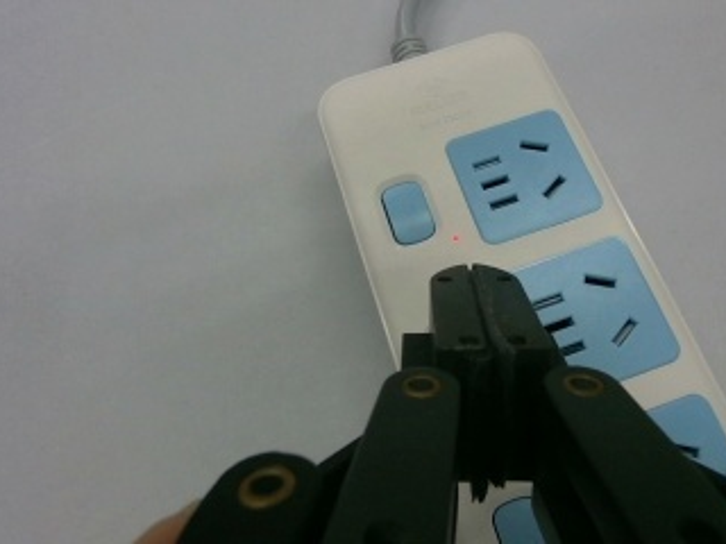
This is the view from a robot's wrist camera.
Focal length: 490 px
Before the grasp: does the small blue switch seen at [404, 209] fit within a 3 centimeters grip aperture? Yes
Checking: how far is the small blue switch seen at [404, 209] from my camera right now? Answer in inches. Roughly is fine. ~5 inches
